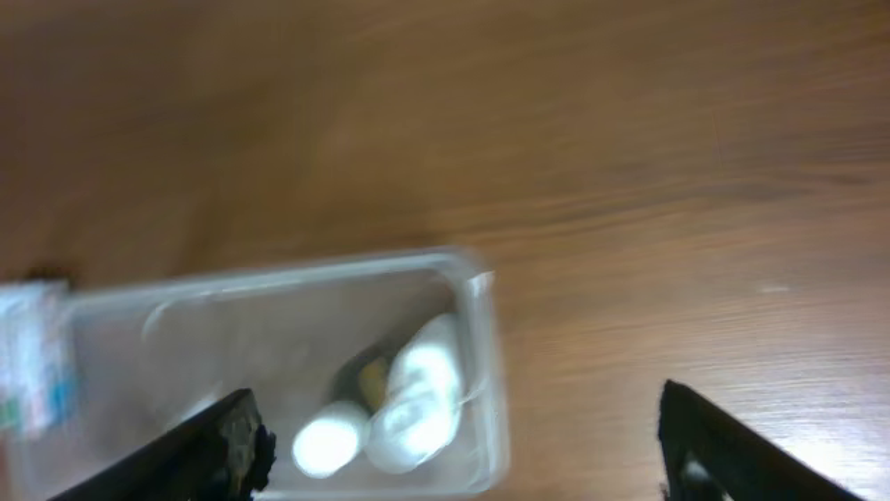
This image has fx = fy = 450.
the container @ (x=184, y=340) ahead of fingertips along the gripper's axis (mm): 244
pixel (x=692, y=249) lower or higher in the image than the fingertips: higher
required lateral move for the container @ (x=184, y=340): left
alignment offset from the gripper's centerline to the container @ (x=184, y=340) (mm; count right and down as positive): [-222, 160]
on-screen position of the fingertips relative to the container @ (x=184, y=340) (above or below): below
